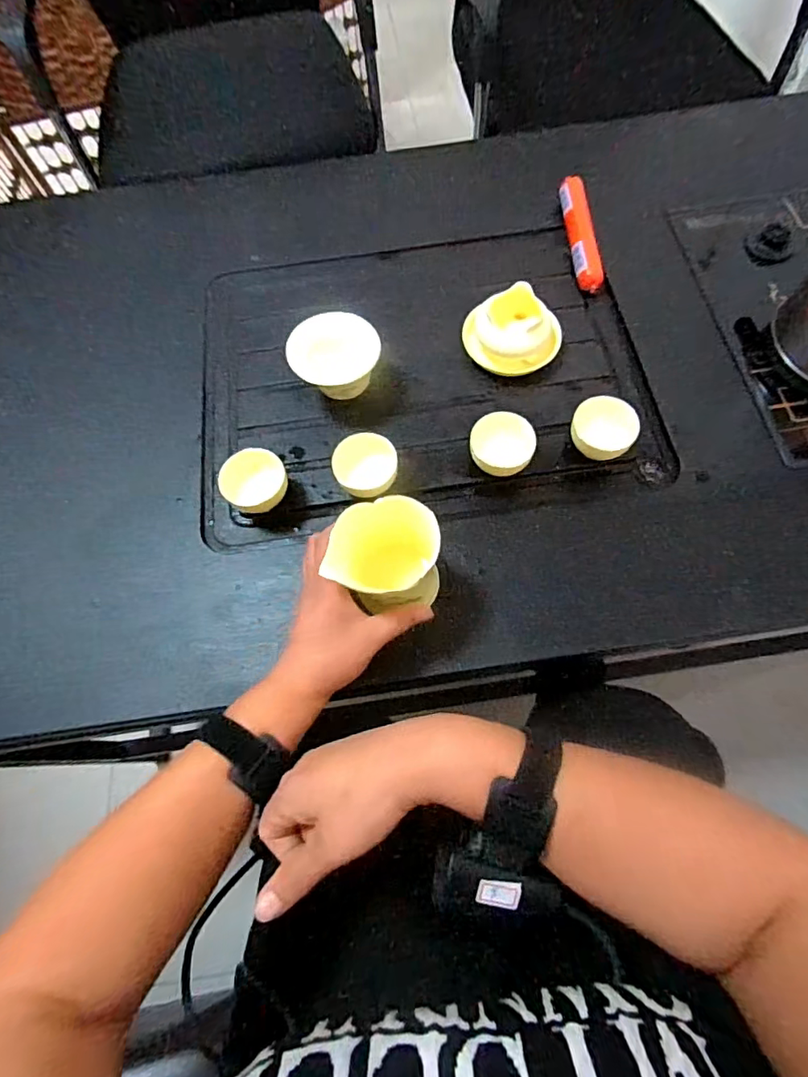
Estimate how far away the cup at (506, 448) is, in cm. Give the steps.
Endpoints: (468, 444), (537, 444)
Physical span ~ 6.6 cm
Apparent span = 537 - 468 = 69 px
Focal length ~ 530 px
Depth = focal length * physical span / apparent span = 530 * 6.6 / 69 = 50.7 cm
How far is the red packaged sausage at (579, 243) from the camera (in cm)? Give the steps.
Endpoints: (567, 176), (594, 295)
Physical span ~ 14.4 cm
Apparent span = sqrt((594 - 567)**2 + (295 - 176)**2) = 122 px
Depth = focal length * physical span / apparent span = 530 * 14.4 / 122 = 62.6 cm
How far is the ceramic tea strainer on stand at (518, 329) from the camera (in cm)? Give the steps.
Endpoints: (474, 363), (548, 308)
Physical span ~ 9.8 cm
Apparent span = sqrt((548 - 474)**2 + (363 - 308)**2) = 92 px
Depth = focal length * physical span / apparent span = 530 * 9.8 / 92 = 56.5 cm
